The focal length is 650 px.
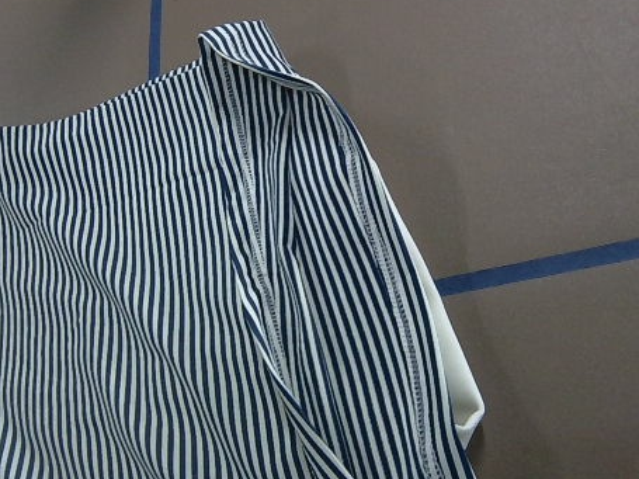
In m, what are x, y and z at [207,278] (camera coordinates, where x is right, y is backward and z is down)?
(-0.068, -0.394, 0.024)

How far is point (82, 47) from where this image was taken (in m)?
0.527

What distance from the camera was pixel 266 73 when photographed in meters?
0.414

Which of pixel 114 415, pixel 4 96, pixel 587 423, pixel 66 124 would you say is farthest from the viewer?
pixel 4 96

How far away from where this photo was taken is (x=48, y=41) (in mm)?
546

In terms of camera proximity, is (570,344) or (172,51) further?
(172,51)

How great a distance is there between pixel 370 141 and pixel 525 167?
95 millimetres

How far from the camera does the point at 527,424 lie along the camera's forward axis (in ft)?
0.992

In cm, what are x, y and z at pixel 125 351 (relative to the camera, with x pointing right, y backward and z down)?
(-11.7, -39.5, 6.8)

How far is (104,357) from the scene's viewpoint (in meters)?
0.399

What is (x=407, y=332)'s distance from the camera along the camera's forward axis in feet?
1.076

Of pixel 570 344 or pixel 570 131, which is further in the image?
pixel 570 131

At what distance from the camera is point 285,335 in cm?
35.6

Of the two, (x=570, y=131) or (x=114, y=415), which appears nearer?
(x=570, y=131)

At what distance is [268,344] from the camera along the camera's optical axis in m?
0.352

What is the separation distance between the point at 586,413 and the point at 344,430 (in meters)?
0.115

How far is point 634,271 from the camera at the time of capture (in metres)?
0.308

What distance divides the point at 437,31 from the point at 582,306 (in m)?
0.193

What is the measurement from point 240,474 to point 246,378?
0.049m

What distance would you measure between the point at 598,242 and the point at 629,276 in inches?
0.86

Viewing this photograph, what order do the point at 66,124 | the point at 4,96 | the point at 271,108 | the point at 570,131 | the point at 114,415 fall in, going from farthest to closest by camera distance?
the point at 4,96, the point at 66,124, the point at 271,108, the point at 114,415, the point at 570,131

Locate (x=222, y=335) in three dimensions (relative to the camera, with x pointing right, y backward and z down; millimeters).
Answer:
(-56, -374, 55)

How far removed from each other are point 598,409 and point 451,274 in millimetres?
95
